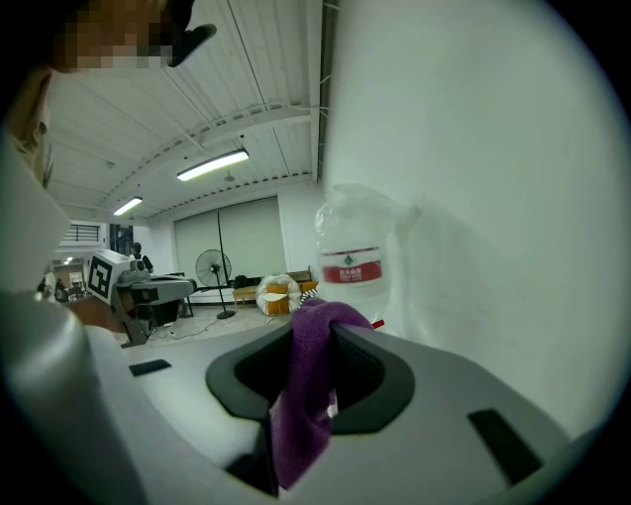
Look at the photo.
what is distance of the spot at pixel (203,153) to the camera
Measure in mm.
1646 millimeters

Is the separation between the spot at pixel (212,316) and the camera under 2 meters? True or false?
false

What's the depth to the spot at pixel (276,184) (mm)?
3341 millimeters

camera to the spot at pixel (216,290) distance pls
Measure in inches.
138.2 inches

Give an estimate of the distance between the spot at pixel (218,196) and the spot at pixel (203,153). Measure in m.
1.937 meters

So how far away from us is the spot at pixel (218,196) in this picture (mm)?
3367 millimeters

